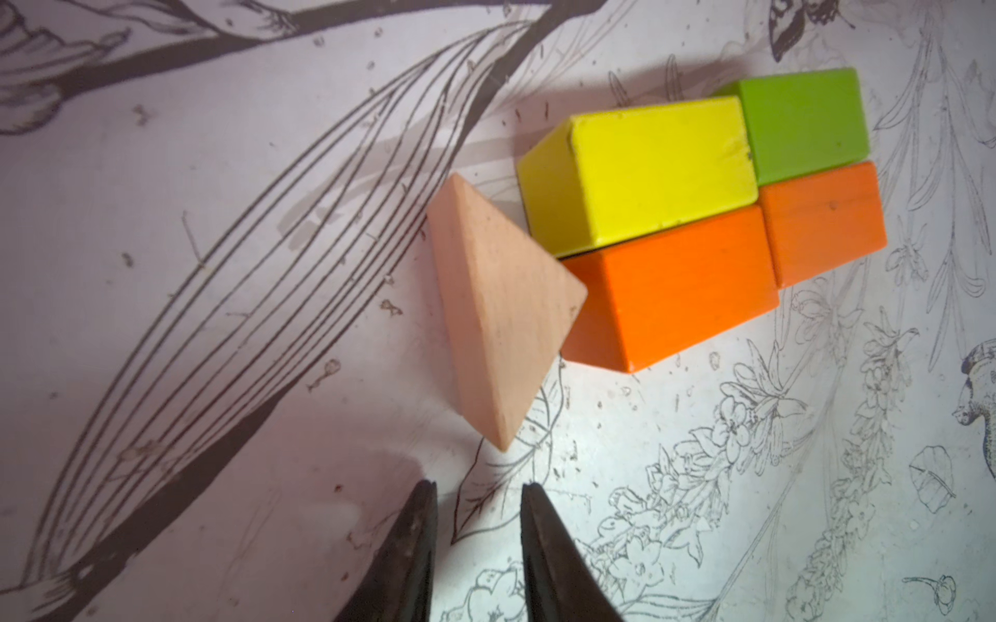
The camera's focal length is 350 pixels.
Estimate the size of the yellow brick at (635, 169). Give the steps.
True size ≈ 6.6 cm
Endpoints: (523, 197), (747, 142)
Apparent size = √((747 − 523)² + (197 − 142)²) = 231 px
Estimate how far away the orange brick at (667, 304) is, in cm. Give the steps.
True size ≈ 2.9 cm
Endpoints: (648, 236), (681, 350)
Apparent size = √((681 − 648)² + (350 − 236)²) = 119 px
Distance from the camera = focal length × true size / apparent size = 350 × 2.9 / 119 = 8.5 cm
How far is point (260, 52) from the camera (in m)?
0.09
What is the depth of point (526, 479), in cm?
10.9
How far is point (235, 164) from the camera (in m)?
0.09
